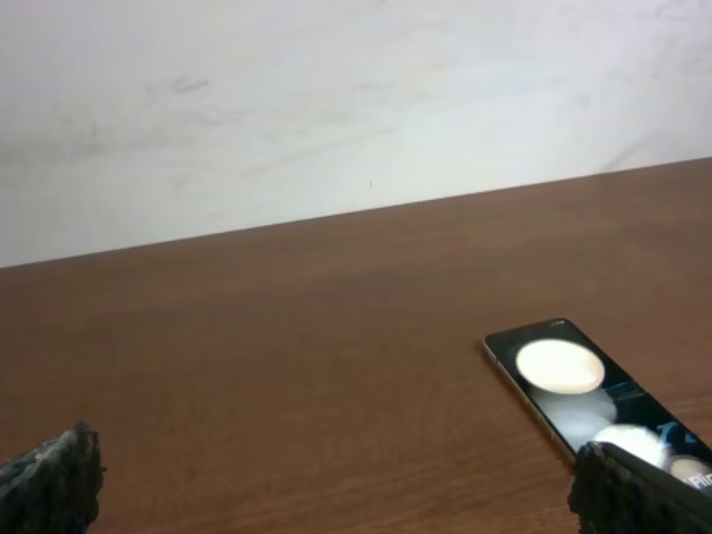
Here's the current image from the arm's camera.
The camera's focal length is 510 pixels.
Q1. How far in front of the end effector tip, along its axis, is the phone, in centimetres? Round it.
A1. about 19 cm

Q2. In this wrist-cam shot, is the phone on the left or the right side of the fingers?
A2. right

